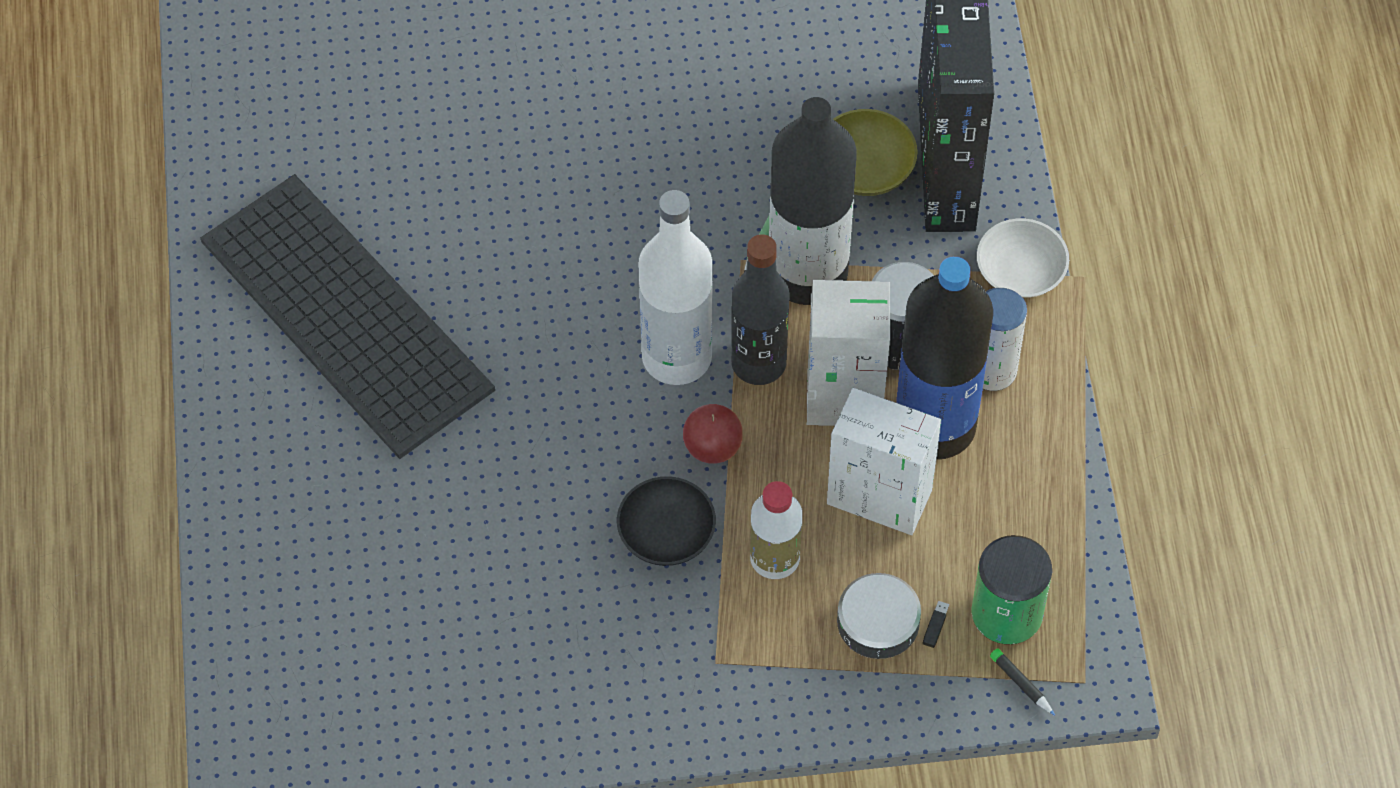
real distance the can at <1004, 338> to the bowl at <1023, 257> (m): 0.20
the bowl at <1023, 257> depth estimate (m): 3.55
the can at <1004, 338> compared to point <1362, 229>, nearer: can at <1004, 338>
